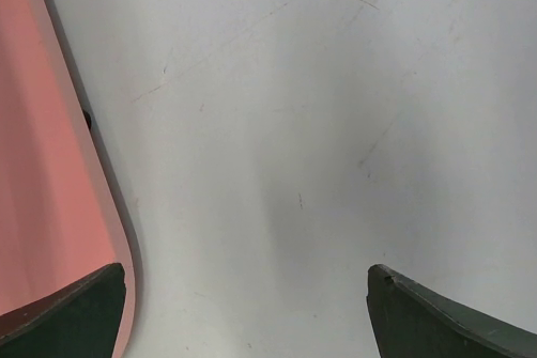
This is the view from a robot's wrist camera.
Operator: If the gripper moves 0.29 m in the direction it points, is it still short of the shelf board @ column 8, row 159, or not?
Robot: No.
Operator: Is the shelf board @ column 8, row 159 sitting left or right of the fingertips? Tell me briefly.
Robot: Looks like left.
